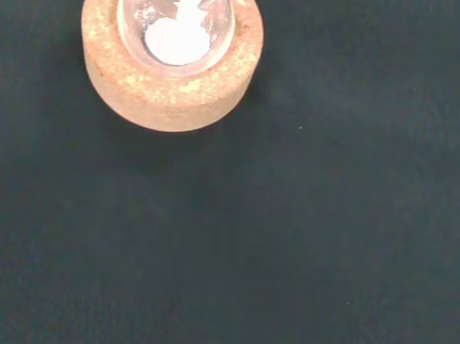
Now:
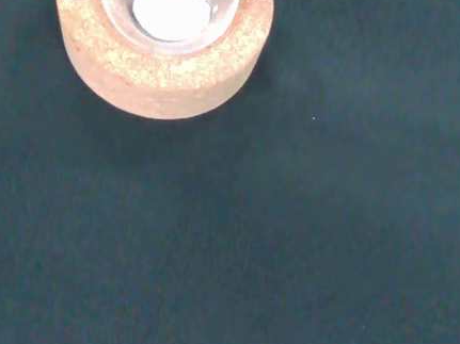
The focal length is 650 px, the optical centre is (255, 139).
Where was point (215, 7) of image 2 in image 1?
[214, 36]
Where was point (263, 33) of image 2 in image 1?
[254, 56]
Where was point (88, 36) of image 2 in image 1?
[110, 64]
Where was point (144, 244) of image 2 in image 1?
[160, 237]
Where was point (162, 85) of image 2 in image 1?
[173, 102]
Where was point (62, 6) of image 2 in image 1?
[87, 40]
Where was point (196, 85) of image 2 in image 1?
[201, 101]
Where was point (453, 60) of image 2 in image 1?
[418, 74]
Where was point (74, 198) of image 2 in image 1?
[100, 200]
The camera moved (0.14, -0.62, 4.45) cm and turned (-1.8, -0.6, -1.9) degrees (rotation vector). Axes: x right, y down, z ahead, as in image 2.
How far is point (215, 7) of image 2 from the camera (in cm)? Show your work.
Same point in image 1: (214, 36)
Lens distortion: small
Without the rotation = (214, 36) rotated by (1.8, 0.6, 1.9) degrees = (224, 14)
Disparity in x = 224 - 215 = 9 px, too small to triangulate
Depth ≈ 23.3 cm
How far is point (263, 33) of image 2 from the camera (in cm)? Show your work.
Same point in image 1: (254, 56)
Lens distortion: small
Without the rotation = (254, 56) rotated by (1.8, 0.6, 1.9) degrees = (264, 35)
Disparity in y = 35 - 33 = 2 px, too small to triangulate
Depth ≈ 24.3 cm
